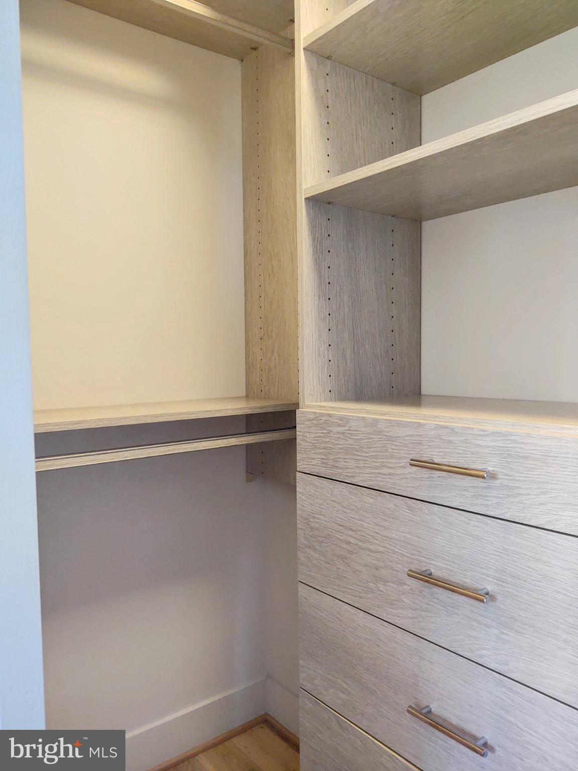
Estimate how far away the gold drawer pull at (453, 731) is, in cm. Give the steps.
Opposite edges: (408, 706), (488, 750)
Real size ~ 14.0 cm
Apparent size = sqrt((488 - 408)**2 + (750 - 706)**2) = 91 px
Focal length ~ 600 px
Depth = focal length * real size / apparent size = 600 * 14.0 / 91 = 92.3 cm
